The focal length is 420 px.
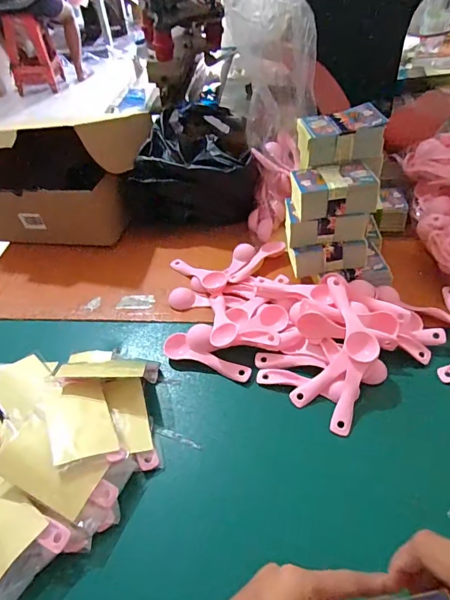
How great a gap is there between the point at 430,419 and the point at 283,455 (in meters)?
0.16

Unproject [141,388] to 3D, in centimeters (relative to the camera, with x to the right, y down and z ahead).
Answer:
(-9.6, 10.2, 48.2)

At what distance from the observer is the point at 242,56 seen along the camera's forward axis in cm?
88.6

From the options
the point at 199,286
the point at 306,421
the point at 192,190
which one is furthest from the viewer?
the point at 192,190

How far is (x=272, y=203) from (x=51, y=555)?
0.52m

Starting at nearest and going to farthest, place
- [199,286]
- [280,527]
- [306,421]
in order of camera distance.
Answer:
[280,527], [306,421], [199,286]

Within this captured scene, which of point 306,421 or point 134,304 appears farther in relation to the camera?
point 134,304

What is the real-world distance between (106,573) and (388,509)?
266 mm

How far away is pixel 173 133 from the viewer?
2.194 ft

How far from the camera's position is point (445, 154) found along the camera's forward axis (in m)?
0.59

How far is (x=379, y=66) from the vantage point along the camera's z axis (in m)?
0.83

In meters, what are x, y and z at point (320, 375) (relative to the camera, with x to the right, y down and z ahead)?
(0.107, 0.086, 0.470)

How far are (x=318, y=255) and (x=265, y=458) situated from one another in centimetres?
25.2

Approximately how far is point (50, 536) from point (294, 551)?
0.22 metres

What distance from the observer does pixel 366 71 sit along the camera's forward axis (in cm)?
85.1

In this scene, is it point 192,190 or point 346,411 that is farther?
point 192,190

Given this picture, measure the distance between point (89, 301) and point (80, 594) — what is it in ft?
1.16

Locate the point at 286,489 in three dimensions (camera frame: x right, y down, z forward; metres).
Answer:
(0.062, 0.191, 0.419)

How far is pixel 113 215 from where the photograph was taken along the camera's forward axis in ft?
2.20

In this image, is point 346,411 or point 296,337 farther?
point 296,337

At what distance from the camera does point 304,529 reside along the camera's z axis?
0.40 metres

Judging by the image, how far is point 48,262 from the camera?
26.38 inches

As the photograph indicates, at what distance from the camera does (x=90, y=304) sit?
59.2 centimetres
